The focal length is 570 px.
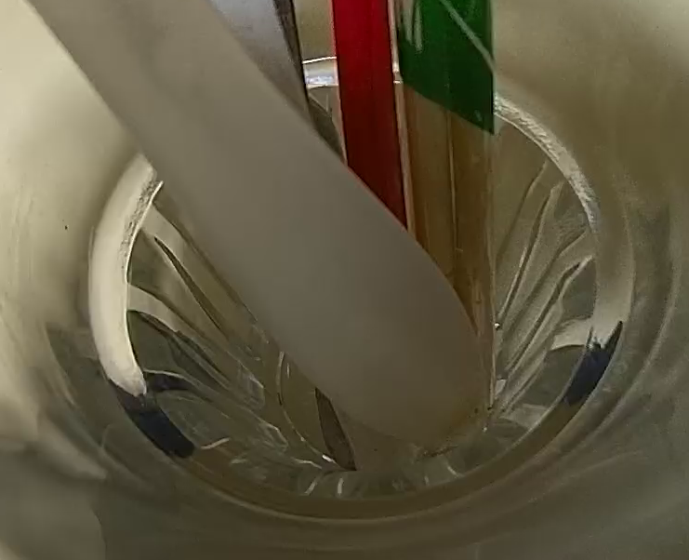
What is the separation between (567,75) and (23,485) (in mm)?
185

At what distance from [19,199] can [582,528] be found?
0.553 ft

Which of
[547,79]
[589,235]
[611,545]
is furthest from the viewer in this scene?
[547,79]

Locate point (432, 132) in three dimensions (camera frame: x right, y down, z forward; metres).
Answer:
(0.010, -0.016, 0.062)

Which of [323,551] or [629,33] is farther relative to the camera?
[629,33]

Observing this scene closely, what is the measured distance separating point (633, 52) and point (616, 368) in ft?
0.357

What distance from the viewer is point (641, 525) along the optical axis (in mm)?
98

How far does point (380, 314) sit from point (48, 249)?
0.374 feet

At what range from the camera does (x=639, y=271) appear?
0.405ft

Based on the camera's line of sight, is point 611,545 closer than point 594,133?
Yes

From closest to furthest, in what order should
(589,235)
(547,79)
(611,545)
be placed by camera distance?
(611,545), (589,235), (547,79)

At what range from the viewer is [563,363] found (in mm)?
116

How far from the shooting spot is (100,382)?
125 millimetres

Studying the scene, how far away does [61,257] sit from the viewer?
0.465ft

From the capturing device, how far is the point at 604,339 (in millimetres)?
117

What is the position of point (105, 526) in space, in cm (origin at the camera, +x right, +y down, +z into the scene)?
(-5.3, 5.5, 10.9)

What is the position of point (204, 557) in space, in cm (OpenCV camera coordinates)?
(-3.0, 5.7, 10.5)

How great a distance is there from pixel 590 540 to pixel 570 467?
1.6 cm

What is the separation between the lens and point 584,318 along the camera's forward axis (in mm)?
120

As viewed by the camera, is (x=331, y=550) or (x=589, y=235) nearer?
(x=331, y=550)

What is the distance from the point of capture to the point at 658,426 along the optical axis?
10.7 centimetres

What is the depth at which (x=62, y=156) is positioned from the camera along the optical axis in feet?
0.518

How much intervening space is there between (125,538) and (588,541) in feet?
0.308
